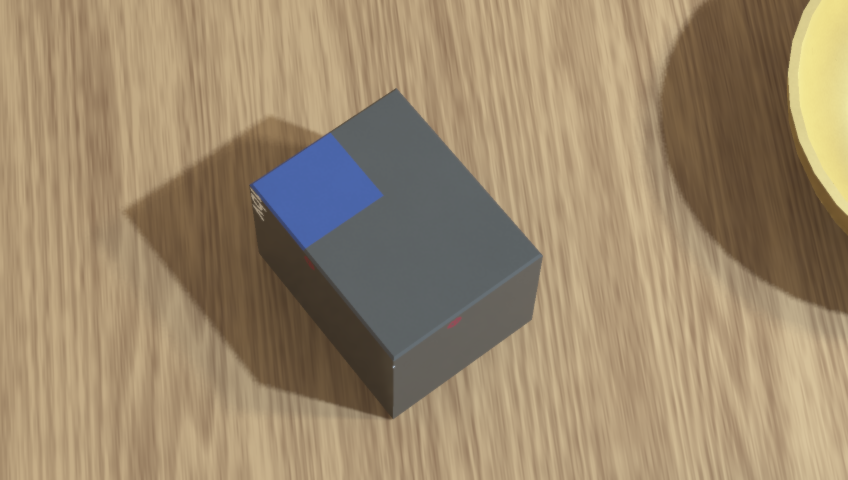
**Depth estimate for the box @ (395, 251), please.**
The box @ (395, 251) sits about 55.0 cm away.

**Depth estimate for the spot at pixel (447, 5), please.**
The spot at pixel (447, 5) sits about 64.3 cm away.

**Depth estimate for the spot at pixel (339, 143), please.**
The spot at pixel (339, 143) sits about 56.5 cm away.

